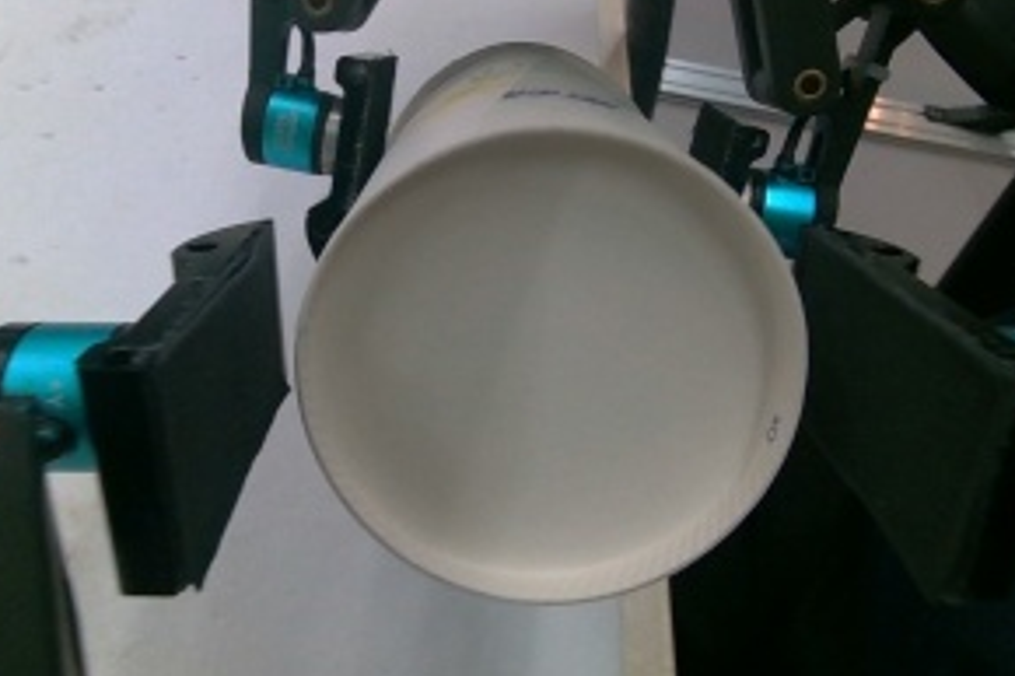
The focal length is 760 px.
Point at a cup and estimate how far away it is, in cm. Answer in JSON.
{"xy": [551, 330], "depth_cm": 7.2}
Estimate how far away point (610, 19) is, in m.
0.337
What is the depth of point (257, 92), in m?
0.132
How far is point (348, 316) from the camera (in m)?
0.070
